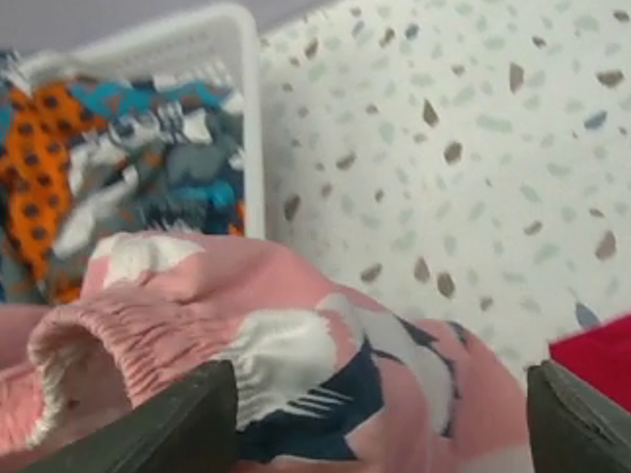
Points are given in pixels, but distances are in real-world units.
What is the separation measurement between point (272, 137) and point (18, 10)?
246mm

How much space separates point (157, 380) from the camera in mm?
172

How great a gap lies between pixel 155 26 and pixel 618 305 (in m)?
0.426

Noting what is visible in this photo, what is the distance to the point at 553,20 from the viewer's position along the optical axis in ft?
2.037

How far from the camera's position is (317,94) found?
2.266ft

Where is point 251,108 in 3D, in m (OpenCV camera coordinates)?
(-0.045, -0.092, 0.568)

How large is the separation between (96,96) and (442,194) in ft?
0.924

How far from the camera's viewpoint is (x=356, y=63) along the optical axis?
688 millimetres

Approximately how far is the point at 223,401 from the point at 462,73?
0.539 m

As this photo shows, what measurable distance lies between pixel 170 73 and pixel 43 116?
0.106 m

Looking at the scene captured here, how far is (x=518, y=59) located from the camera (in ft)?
2.030

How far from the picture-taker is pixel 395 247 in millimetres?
589

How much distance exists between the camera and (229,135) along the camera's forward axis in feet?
1.889

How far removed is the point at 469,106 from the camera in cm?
61.8

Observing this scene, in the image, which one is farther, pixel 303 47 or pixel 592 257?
pixel 303 47

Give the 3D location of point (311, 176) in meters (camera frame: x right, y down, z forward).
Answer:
(-0.002, -0.049, 0.652)

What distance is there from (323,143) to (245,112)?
113 mm

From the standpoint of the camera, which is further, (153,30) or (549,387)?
(153,30)

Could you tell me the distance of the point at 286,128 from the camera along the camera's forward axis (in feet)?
2.258

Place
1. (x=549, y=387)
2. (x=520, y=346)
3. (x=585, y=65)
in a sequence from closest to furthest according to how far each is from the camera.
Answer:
1. (x=549, y=387)
2. (x=520, y=346)
3. (x=585, y=65)

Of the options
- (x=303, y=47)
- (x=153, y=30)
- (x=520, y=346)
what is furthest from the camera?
(x=303, y=47)

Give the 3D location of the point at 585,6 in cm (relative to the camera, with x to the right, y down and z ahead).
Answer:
(21.9, -18.6, 61.6)

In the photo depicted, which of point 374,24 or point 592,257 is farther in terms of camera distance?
point 374,24
